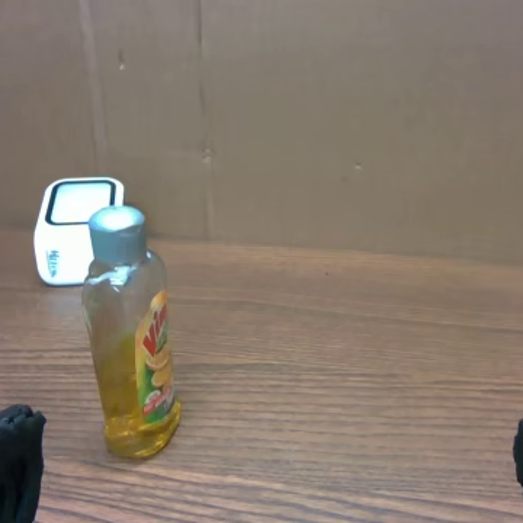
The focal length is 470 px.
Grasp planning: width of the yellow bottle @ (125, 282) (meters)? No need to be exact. 0.05 meters
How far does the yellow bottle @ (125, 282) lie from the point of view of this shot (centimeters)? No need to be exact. 27 centimeters
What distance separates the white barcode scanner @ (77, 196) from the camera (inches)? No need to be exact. 22 inches
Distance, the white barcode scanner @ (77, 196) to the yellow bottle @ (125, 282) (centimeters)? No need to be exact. 33 centimeters
